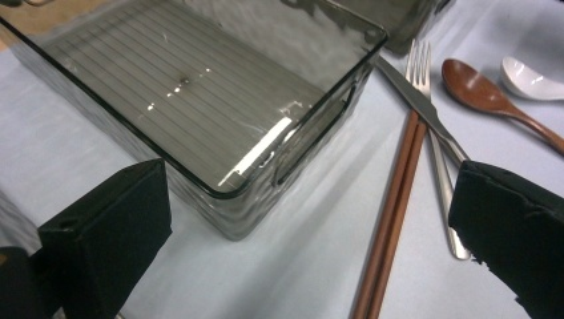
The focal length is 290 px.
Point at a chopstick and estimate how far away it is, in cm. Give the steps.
Location: (389, 229)
Opposite edges: (380, 214), (402, 219)
Size in pixels = √((402 − 380)² + (219 − 214)²) = 23 px
Physical size ≈ 1.5 cm
Distance = focal length × physical size / size in pixels = 290 × 1.5 / 23 = 18.9 cm
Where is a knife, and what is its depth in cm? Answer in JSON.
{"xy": [419, 103], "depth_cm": 24.8}
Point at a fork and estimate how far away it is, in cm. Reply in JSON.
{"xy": [418, 69], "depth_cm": 27.9}
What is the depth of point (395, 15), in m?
0.259
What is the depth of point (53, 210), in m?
0.187
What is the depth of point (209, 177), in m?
0.206
